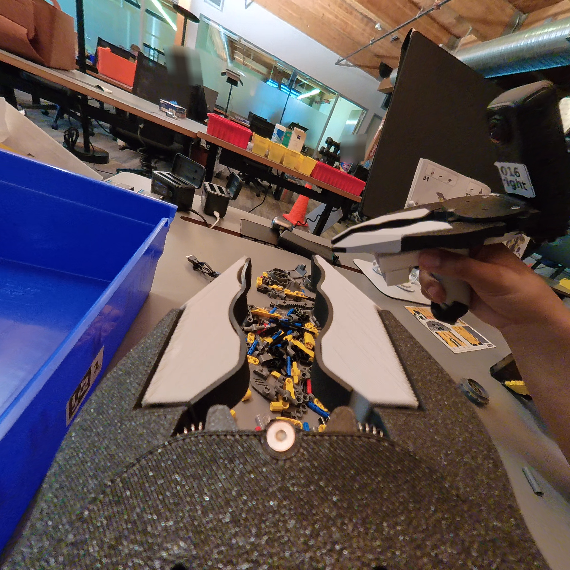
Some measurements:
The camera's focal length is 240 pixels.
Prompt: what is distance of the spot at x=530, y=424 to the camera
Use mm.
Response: 341 millimetres.

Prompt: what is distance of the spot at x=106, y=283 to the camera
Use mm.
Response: 254 millimetres.

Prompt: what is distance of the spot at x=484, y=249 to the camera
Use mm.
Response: 224 millimetres.

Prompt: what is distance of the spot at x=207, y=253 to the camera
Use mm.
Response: 388 millimetres.

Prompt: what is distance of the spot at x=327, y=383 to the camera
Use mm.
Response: 71 millimetres.

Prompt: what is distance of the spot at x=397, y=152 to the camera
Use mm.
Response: 407 millimetres.

